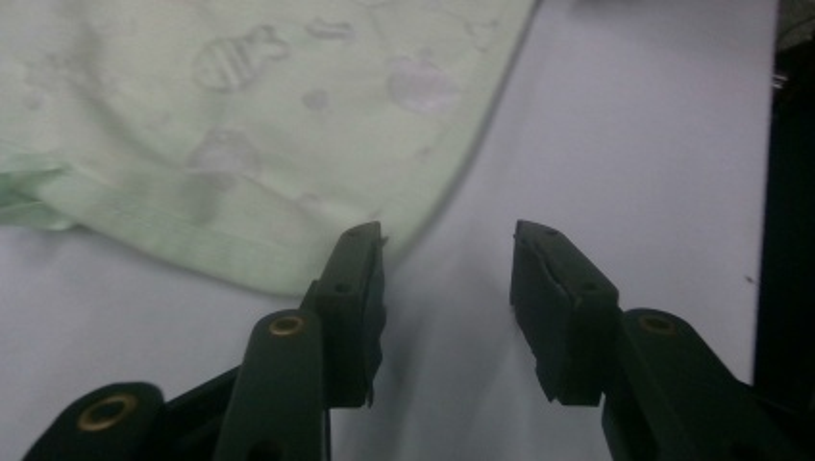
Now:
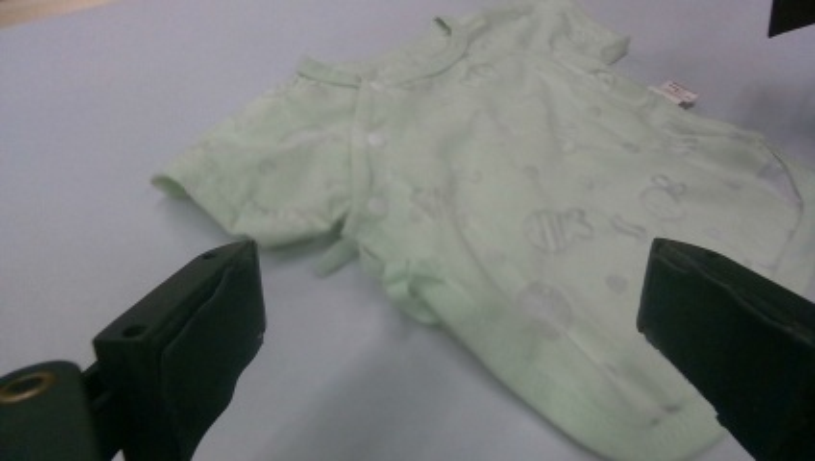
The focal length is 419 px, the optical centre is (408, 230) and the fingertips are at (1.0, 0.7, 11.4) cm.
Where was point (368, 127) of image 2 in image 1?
out of view
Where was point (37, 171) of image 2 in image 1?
out of view
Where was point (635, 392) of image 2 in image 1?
[340, 212]
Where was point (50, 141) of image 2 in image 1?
out of view
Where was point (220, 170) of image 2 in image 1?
out of view
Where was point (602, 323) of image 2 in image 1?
[299, 151]
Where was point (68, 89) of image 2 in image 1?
out of view
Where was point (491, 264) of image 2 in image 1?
[150, 129]
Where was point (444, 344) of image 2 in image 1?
[104, 245]
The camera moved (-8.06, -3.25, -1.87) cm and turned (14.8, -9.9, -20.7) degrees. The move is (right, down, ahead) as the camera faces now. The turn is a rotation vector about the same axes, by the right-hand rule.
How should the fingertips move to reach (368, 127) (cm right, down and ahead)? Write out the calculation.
In image 1: out of view, so can't triangulate
Depth by eye: about 21.8 cm
Right of the camera = (x - centre x) * depth / focal length = (368 - 408) * 21.8 / 419 = -2.1 cm
Down from the camera = (y - centre y) * depth / focal length = (127 - 230) * 21.8 / 419 = -5.4 cm
From the fingertips = (right, down, depth) - fingertips = (-2.1, -5.4, 21.8) - (1.0, 0.7, 11.4) = (-3.1, -6.1, 10.4) cm
Between the fingers? no
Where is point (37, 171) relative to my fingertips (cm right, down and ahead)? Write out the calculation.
In image 1: out of view, so can't triangulate
Depth by eye: about 18.7 cm
Right of the camera: about -16.8 cm
Down from the camera: about -2.7 cm
From the fingertips = (right, down, depth) - fingertips = (-16.8, -2.7, 18.7) - (1.0, 0.7, 11.4) = (-17.8, -3.4, 7.3) cm
Between the fingers? no
